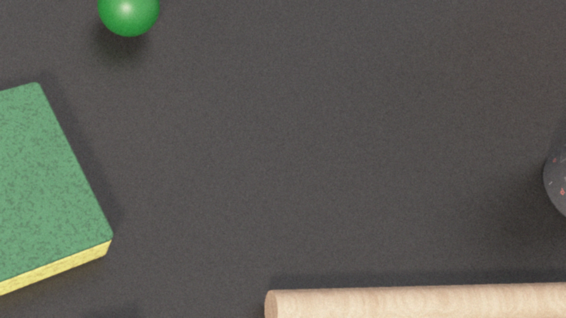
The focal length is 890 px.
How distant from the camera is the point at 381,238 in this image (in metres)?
0.613

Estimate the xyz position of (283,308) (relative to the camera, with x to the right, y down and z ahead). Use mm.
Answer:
(1, 90, 537)

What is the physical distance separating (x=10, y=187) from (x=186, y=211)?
114mm

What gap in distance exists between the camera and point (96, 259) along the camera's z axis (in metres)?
0.541

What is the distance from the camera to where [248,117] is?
2.053ft

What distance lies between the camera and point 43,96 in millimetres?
549

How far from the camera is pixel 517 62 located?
0.737 m

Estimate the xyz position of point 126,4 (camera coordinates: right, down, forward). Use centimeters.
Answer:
(-10.4, -10.2, 59.1)

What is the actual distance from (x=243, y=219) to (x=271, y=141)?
0.215ft

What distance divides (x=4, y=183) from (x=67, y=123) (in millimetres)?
76

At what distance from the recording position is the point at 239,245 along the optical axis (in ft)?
1.889

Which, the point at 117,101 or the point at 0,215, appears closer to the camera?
the point at 0,215

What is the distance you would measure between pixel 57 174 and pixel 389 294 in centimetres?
21.8

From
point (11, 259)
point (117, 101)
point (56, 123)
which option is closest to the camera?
point (11, 259)

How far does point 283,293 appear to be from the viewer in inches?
21.42

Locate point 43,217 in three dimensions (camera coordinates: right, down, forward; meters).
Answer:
(-0.137, 0.034, 0.512)

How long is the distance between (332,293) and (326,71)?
0.187 metres

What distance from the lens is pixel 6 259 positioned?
0.494 m

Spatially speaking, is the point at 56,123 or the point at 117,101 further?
the point at 117,101

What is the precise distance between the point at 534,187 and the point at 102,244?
13.23 inches

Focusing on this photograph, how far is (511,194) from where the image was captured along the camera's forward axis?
0.669 m

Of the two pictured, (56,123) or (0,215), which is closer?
(0,215)

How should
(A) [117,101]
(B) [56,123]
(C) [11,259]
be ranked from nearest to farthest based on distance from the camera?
(C) [11,259] < (B) [56,123] < (A) [117,101]
